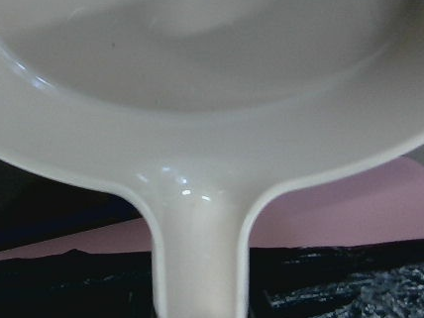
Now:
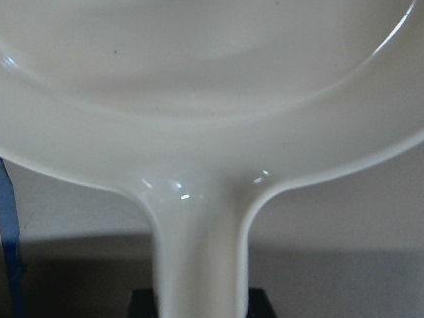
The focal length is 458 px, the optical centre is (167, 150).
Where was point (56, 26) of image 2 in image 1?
out of view
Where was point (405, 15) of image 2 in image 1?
out of view
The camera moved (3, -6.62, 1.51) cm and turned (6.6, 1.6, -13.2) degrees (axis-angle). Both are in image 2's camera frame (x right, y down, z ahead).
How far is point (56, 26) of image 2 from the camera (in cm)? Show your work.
Match in image 1: out of view, so can't triangulate
Depth by eye ≈ 18.9 cm
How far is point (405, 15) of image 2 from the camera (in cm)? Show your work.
Match in image 1: out of view, so can't triangulate
Depth by eye ≈ 18.4 cm
